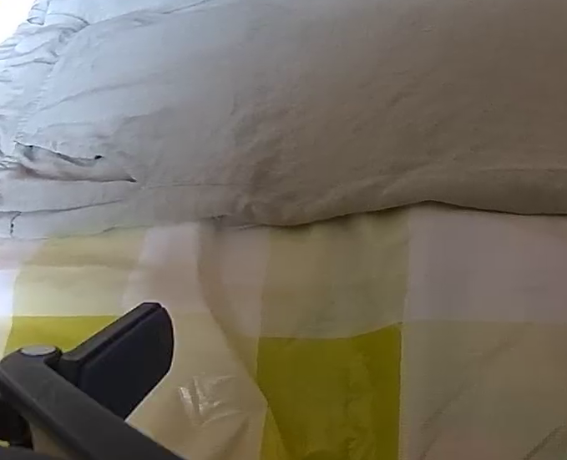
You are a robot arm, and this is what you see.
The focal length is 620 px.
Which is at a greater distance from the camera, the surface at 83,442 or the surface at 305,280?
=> the surface at 305,280
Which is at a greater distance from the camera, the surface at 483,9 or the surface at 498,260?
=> the surface at 483,9
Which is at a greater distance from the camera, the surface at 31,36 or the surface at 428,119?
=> the surface at 31,36
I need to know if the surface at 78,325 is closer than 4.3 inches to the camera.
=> no
